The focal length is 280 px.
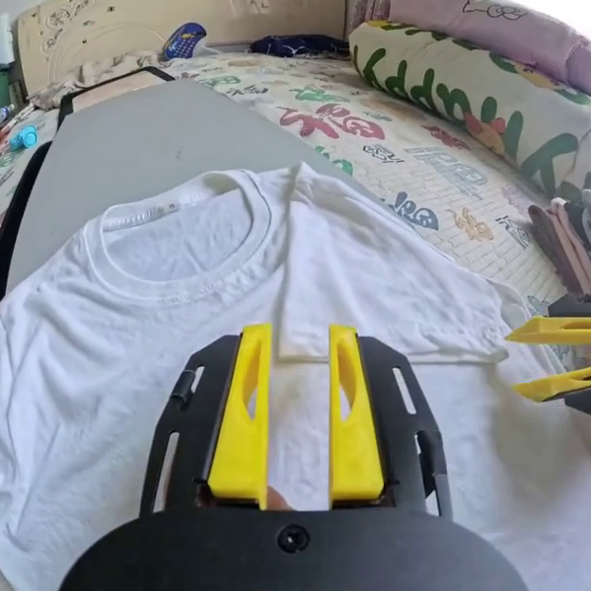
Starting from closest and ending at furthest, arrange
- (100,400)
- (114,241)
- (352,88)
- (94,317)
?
1. (100,400)
2. (94,317)
3. (114,241)
4. (352,88)

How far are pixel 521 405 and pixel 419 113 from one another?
50.18 inches

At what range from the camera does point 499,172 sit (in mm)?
778

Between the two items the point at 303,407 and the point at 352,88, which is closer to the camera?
the point at 303,407

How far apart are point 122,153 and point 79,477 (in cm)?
72.5

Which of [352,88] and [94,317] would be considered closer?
[94,317]

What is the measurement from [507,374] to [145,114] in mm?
1215

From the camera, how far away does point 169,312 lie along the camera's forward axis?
32.5 cm

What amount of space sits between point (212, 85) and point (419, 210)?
113.5cm

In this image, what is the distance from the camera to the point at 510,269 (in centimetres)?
45.9

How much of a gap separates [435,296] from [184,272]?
355 millimetres

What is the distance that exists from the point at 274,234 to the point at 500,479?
450 millimetres

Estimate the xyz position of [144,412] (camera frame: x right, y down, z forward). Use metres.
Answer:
(-0.162, 0.121, 0.251)

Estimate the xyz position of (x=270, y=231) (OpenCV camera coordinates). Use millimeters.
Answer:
(-38, -98, 417)

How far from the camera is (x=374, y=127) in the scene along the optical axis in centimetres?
79.2

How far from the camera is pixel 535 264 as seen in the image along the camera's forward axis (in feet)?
1.60

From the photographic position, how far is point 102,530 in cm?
17.1

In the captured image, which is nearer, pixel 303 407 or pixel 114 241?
pixel 303 407

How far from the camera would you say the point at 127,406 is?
25.2 cm

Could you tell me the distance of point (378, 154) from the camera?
65.6 cm

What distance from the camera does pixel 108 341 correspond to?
295mm

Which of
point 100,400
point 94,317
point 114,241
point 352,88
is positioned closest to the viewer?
point 100,400

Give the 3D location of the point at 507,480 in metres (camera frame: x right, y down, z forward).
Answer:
(0.254, 0.213, 0.221)
